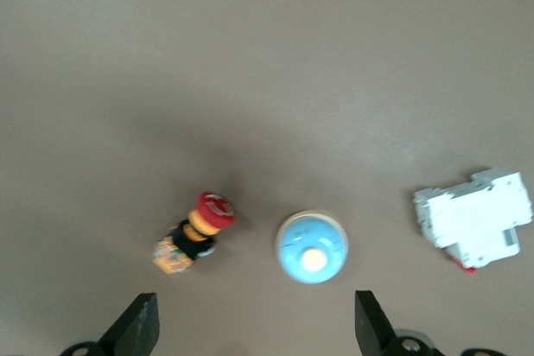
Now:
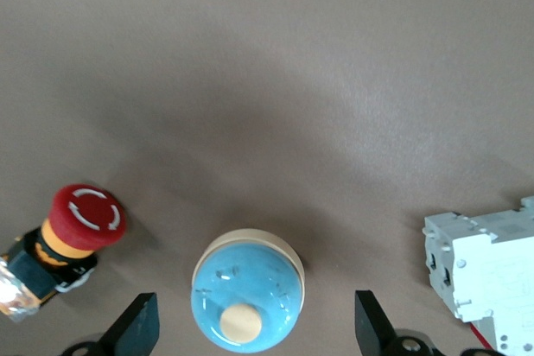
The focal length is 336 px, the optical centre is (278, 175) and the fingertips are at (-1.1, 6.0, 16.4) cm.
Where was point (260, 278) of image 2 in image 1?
[320, 235]
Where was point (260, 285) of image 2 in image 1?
[321, 239]
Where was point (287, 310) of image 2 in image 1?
[339, 252]
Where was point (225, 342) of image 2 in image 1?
[305, 273]
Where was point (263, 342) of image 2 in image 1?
[328, 271]
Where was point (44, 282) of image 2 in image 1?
[191, 251]
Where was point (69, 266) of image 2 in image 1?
[205, 241]
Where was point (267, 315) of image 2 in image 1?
[328, 255]
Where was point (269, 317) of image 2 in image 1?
[329, 256]
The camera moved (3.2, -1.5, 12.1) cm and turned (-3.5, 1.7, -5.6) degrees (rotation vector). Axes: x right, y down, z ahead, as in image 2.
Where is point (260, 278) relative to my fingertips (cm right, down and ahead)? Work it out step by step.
Match in image 1: (320, 235)
Lens distortion: small
With the camera's turn undone = (320, 235) rotated by (3.5, -1.7, 5.6) degrees = (305, 217)
Parallax in y = 217 - 278 = -61 px
Pixels from centre = 217 - 175 = 42 px
Depth = (focal length * move down - pixels from centre * move ahead) / parallax = (336 * (-1.5) - 42 * 12.1) / (-61) = (-504 - 508.2) / (-61) = -1012.2 / (-61) = 16.6 cm
Right of the camera = (x - centre x) * depth / focal length = (260 - 278) * 16.6 / 336 = -0.9 cm
Down from the camera = (y - centre y) * depth / focal length = (278 - 175) * 16.6 / 336 = 5.1 cm
Offset = (right, down, depth) - fingertips = (-0.9, 5.1, 16.6) - (-1.1, 6.0, 16.4) = (0.2, -0.9, 0.2) cm
Would closing now pinch that exact spot? yes
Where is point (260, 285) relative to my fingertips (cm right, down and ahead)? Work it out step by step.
Match in image 1: (321, 239)
Lens distortion: small
With the camera's turn undone = (321, 239) rotated by (3.5, -1.7, 5.6) degrees = (305, 221)
Parallax in y = 221 - 285 = -64 px
Pixels from centre = 221 - 175 = 46 px
Depth = (focal length * move down - pixels from centre * move ahead) / parallax = (336 * (-1.5) - 46 * 12.1) / (-64) = (-504 - 556.6) / (-64) = -1060.6 / (-64) = 16.6 cm
Right of the camera = (x - centre x) * depth / focal length = (260 - 278) * 16.6 / 336 = -0.9 cm
Down from the camera = (y - centre y) * depth / focal length = (285 - 175) * 16.6 / 336 = 5.4 cm
Offset = (right, down, depth) - fingertips = (-0.9, 5.4, 16.6) - (-1.1, 6.0, 16.4) = (0.2, -0.6, 0.2) cm
Would closing now pinch that exact spot? yes
